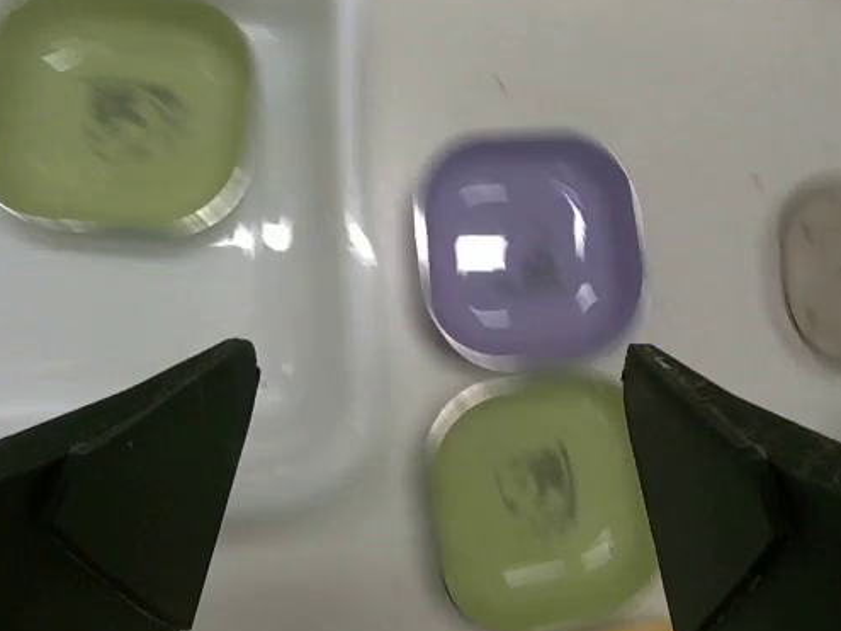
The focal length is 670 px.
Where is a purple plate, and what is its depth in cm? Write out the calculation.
Position in the image: (527, 223)
Edge pixels: (511, 135), (547, 362)
Apparent size = sqrt((547 - 511)^2 + (362 - 135)^2) = 230 px
Real size: about 15.1 cm
Distance = focal length * real size / apparent size = 670 * 15.1 / 230 = 44.0 cm
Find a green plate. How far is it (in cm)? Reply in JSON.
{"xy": [111, 97], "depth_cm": 37.8}
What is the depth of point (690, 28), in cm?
49.1
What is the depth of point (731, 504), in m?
0.09
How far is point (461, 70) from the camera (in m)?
0.45
